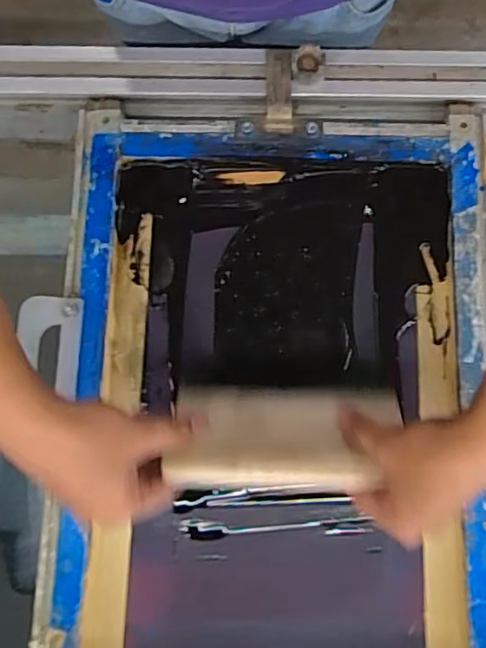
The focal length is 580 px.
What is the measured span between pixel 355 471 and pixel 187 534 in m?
0.198

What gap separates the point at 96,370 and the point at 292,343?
17.8cm

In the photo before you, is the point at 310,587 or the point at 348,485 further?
the point at 310,587

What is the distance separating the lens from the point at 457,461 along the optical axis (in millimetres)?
365

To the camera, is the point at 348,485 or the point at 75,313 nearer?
the point at 348,485

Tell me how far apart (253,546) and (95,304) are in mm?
255

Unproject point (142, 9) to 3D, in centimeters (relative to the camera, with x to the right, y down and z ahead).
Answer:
(-9.7, -30.2, 52.4)

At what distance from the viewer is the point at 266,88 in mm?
530

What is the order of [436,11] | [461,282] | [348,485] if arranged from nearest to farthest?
[348,485]
[461,282]
[436,11]

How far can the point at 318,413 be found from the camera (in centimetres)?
47.6

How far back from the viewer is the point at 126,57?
0.561m

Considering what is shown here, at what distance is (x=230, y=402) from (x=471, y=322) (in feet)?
0.748

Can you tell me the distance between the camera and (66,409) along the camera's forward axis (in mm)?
373

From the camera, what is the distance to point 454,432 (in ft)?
1.208

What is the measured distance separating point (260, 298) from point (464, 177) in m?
0.228

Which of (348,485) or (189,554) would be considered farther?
(189,554)

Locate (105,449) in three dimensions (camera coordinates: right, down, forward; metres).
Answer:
(-0.081, 0.071, 0.387)

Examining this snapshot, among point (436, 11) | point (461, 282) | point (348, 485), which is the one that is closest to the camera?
point (348, 485)

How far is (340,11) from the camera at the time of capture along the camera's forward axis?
1.655 feet

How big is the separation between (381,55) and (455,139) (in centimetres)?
12.0

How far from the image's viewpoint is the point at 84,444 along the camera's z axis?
0.377 metres

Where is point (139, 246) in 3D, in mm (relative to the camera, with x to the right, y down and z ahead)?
(-99, -78, 573)

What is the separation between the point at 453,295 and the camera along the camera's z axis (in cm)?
54.4
